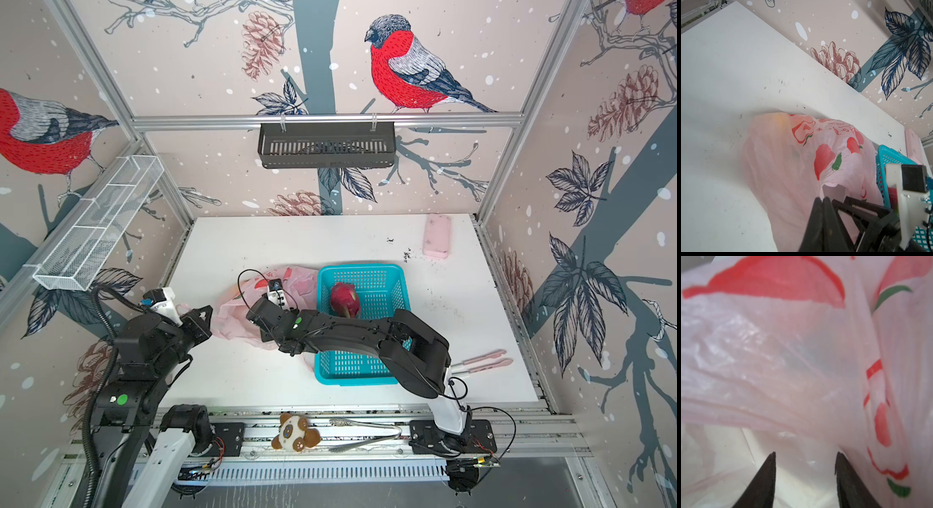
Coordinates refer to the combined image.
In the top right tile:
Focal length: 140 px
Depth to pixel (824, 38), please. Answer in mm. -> 542 millimetres.
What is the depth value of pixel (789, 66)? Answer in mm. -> 490 millimetres.
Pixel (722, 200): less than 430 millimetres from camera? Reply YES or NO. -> YES.
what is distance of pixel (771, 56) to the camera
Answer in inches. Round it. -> 18 inches.
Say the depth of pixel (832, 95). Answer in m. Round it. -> 0.54 metres.
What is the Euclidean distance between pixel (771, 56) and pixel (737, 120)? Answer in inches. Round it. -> 10 inches.
